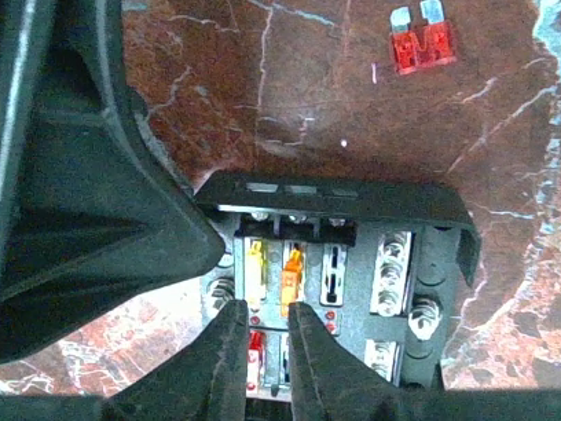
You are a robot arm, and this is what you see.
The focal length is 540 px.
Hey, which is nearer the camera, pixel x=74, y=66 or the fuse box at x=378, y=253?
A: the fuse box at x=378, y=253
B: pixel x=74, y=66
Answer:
B: pixel x=74, y=66
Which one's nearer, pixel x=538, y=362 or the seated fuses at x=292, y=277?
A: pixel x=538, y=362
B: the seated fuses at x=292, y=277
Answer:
B: the seated fuses at x=292, y=277
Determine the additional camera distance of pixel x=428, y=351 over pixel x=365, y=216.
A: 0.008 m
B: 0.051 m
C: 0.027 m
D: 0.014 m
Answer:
C: 0.027 m
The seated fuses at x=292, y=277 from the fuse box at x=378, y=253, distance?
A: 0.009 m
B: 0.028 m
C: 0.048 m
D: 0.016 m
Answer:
B: 0.028 m
